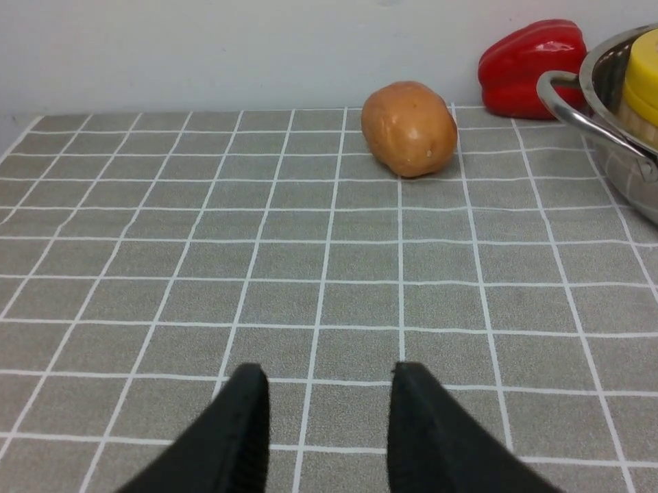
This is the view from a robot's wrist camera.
- depth reading for pixel x=20, y=335: 13.9 inches.
- depth reading for pixel x=382, y=315: 13.9 inches.
- depth reading for pixel x=93, y=224: 17.4 inches.
- depth reading for pixel x=570, y=42: 19.0 inches.
- depth reading for pixel x=399, y=213: 17.1 inches.
